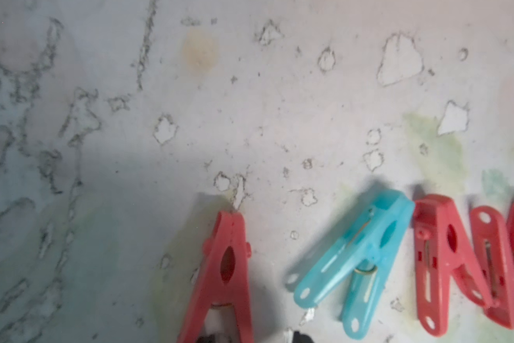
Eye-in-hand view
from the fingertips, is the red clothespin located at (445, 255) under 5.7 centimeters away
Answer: no
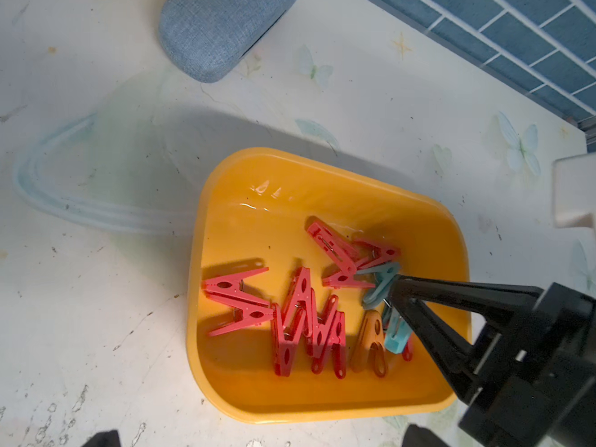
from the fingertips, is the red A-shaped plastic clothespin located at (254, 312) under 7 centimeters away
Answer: no
